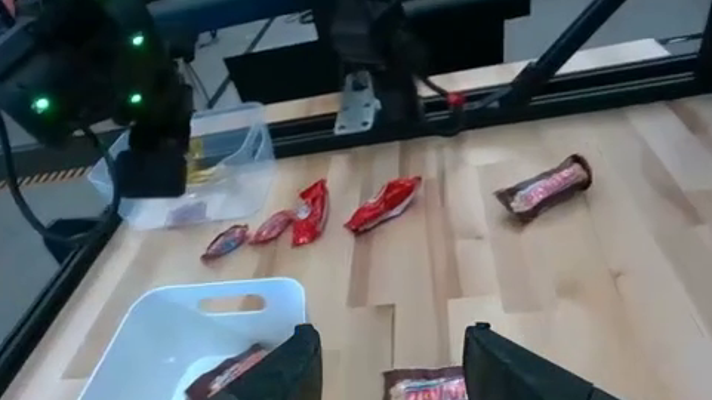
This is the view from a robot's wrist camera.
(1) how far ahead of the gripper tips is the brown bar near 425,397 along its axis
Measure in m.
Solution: 0.168 metres
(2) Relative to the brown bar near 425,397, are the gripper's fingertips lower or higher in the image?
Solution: Higher
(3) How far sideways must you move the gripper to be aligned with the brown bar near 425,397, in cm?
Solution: Right by 3.8 centimetres
